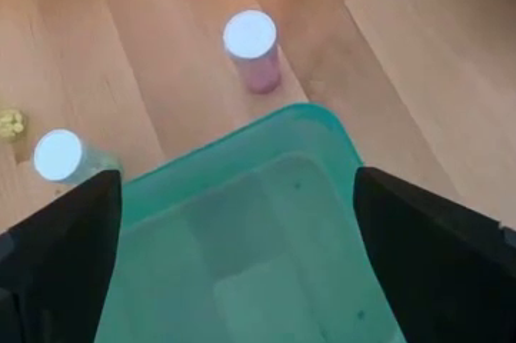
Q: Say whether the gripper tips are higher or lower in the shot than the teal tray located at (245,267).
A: higher
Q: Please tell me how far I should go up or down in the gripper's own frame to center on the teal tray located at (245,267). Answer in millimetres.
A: 117 mm down
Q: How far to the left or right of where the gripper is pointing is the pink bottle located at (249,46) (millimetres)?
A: 13 mm right
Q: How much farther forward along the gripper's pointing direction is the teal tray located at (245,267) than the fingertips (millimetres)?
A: about 114 mm
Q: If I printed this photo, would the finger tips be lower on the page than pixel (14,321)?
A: nope
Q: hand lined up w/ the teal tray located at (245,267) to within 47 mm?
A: nope
